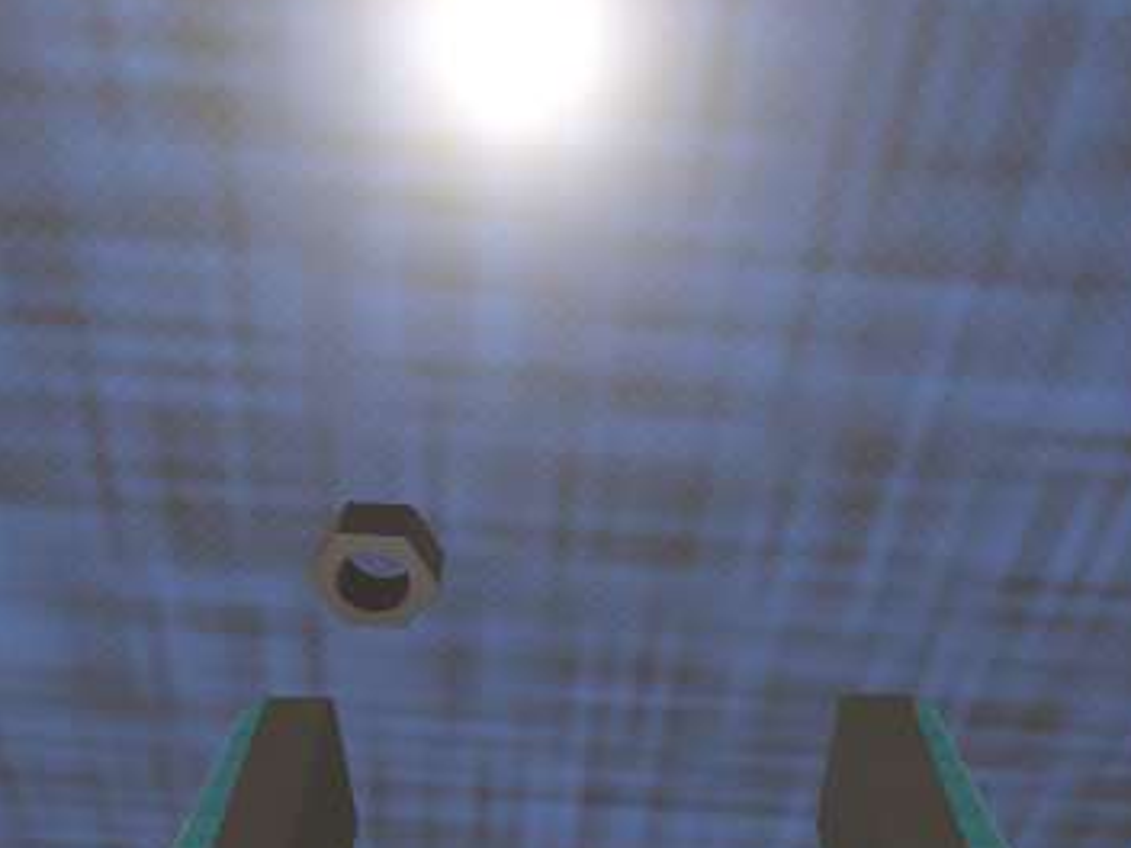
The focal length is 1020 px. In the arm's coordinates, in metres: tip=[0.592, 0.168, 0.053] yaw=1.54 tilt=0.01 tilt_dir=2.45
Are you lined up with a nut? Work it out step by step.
Nut: pixel (367, 589)
Going straight down, the gripper lands at: (582, 594)
Offset right in the picture ≈ -0.026 m
Offset up in the picture ≈ 0.003 m
Picture right, in the arm's axes = (cos(yaw), sin(yaw)) = (cos(1.54), sin(1.54)) = (0.031, 1.000)
Picture up, in the arm's axes = (-sin(yaw), cos(yaw)) = (-1.000, 0.031)
Move = offset right × picture right + offset up × picture up = -0.026 × (0.031, 1.000) + 0.003 × (-1.000, 0.031) = (-0.004, -0.026) m
Goal = tip + move = (0.592, 0.168) + (-0.004, -0.026) = (0.588, 0.142) m
Distance to move = √((-0.004)² + (-0.026)²) = 0.026 m
Lined up (within 0.02 m)? 0.026 ≥ 0.02, so no
